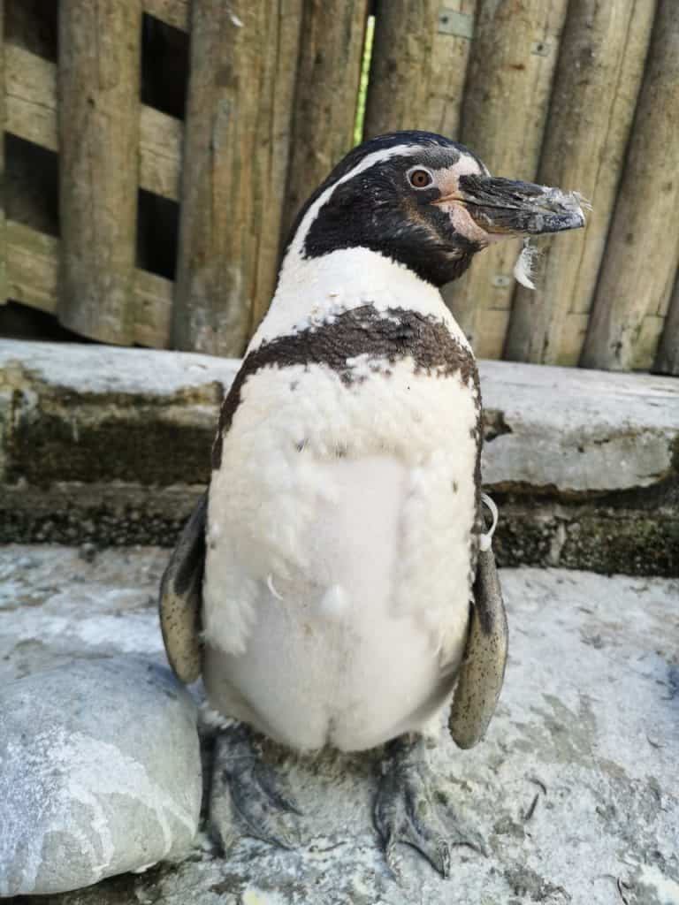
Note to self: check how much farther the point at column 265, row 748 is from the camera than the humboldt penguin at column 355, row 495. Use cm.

Just about 13.7 cm.

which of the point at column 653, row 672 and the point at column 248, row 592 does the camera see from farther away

The point at column 653, row 672, it's more distant.

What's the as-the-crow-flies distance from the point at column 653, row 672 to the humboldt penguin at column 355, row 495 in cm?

I get 46.0 cm.

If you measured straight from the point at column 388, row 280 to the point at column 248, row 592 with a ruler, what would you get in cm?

Around 23.9 cm, point to point.

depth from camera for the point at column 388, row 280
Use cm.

Depth: 70.2 cm.

